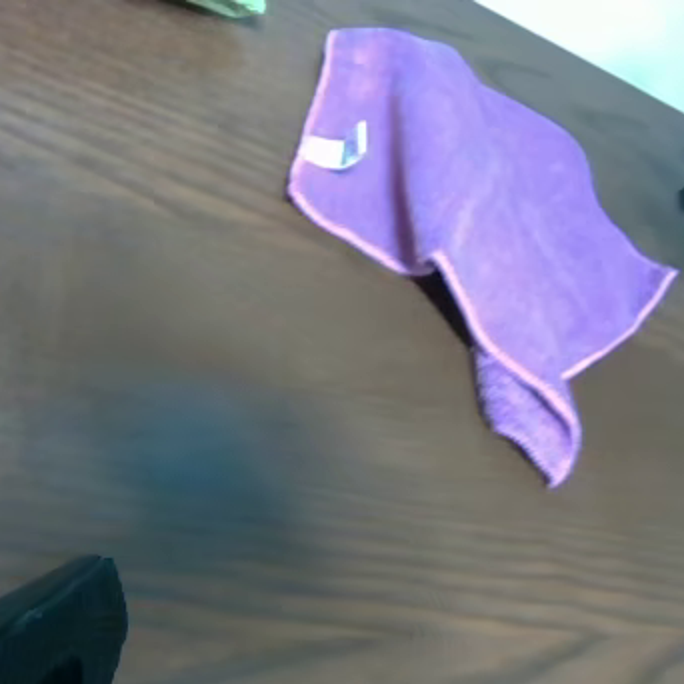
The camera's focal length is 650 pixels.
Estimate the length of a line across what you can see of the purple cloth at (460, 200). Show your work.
Actual span ≈ 25.4 cm
Edge pixels: (326, 49), (598, 357)
Apparent span = √((598 − 326)² + (357 − 49)²) = 411 px
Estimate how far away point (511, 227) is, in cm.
40.4
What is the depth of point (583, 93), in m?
0.59
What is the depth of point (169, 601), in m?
0.22
